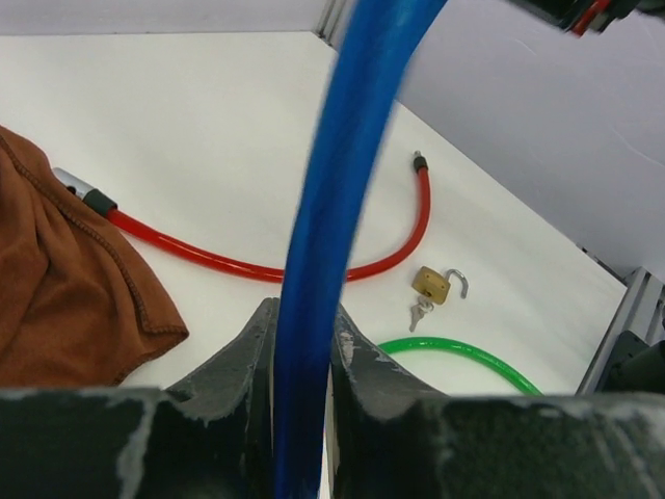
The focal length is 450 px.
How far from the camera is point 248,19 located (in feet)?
2.515

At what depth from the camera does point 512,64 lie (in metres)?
0.744

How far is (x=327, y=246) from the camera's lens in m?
0.095

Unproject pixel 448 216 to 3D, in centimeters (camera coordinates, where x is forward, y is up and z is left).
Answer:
(60.7, 4.3, -15.3)

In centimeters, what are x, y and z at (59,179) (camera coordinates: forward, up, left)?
(36.3, 5.9, 22.9)

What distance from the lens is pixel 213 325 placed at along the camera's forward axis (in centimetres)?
35.6

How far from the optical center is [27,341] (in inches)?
11.21

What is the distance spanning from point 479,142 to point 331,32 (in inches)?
14.90

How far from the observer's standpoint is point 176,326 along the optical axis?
13.03 inches

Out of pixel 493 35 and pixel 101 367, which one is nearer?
pixel 101 367

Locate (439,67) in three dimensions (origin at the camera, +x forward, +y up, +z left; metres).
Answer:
(0.818, 0.328, -0.191)

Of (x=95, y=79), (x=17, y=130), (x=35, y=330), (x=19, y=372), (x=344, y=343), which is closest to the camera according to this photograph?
(x=344, y=343)

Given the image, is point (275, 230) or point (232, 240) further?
point (275, 230)

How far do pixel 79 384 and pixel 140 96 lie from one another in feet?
1.191

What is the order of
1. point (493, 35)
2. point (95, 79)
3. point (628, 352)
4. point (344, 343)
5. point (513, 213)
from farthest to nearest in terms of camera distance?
point (493, 35)
point (513, 213)
point (628, 352)
point (95, 79)
point (344, 343)

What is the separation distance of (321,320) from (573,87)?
0.755m

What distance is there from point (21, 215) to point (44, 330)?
8.8cm

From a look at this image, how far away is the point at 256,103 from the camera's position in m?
0.607

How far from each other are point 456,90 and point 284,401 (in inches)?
31.96

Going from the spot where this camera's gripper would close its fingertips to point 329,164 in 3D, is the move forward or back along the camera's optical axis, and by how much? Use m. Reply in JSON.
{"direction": "back", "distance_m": 0.058}

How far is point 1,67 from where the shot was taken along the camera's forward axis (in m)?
0.456

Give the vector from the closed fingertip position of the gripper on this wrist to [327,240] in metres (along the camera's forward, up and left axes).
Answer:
(-0.054, 0.021, -0.009)

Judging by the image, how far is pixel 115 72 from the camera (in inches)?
20.83

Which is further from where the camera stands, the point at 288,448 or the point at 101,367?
the point at 101,367

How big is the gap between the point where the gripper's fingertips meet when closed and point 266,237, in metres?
0.304

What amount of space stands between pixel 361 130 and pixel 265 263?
343 millimetres

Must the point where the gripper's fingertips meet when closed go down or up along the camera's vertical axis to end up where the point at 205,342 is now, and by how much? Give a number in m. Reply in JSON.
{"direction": "down", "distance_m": 0.053}
